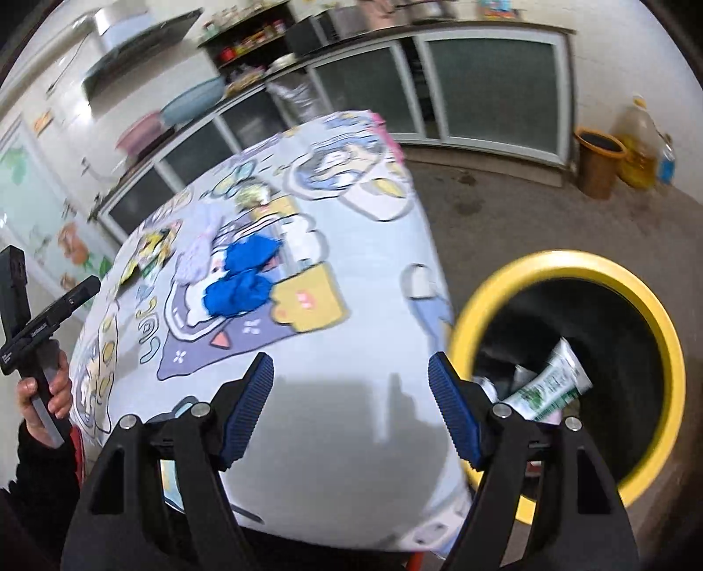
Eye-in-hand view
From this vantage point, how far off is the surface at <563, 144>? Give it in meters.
approximately 0.729 m
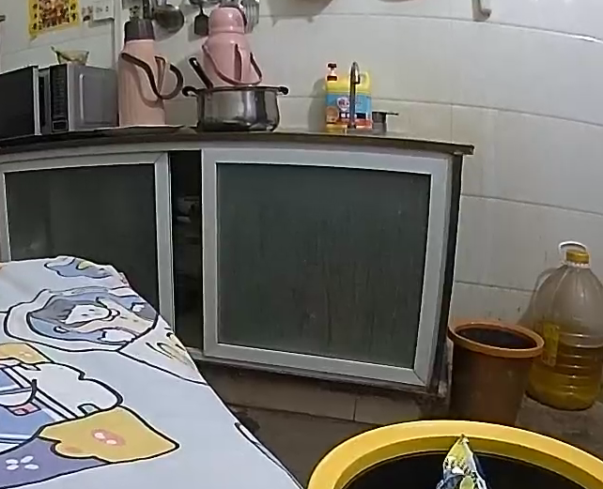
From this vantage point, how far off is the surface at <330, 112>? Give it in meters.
approximately 1.884 m
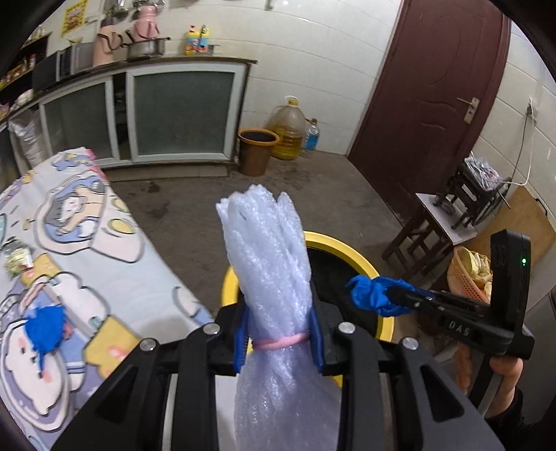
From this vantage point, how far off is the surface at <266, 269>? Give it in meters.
approximately 0.095 m
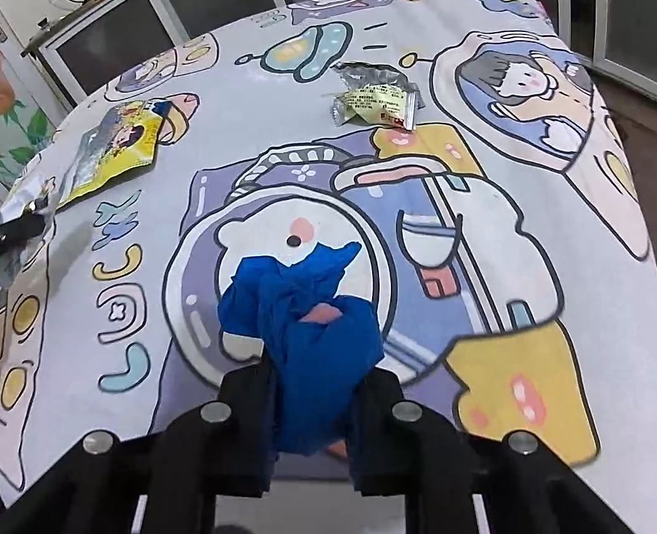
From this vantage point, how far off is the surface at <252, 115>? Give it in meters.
approximately 0.378 m
